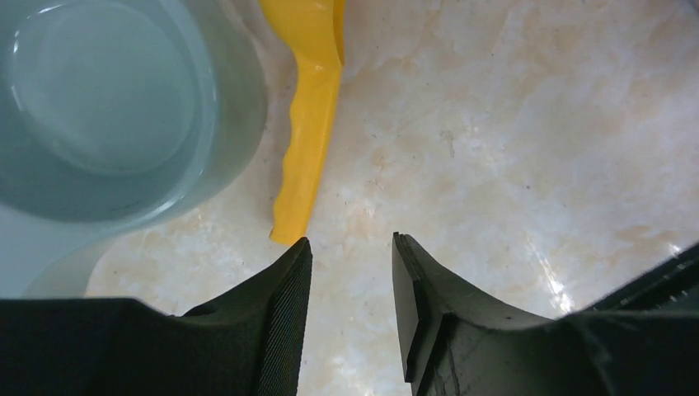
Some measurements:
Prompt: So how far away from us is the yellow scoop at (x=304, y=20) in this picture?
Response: 15.7 centimetres

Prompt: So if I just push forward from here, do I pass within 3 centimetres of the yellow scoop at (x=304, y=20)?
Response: nope

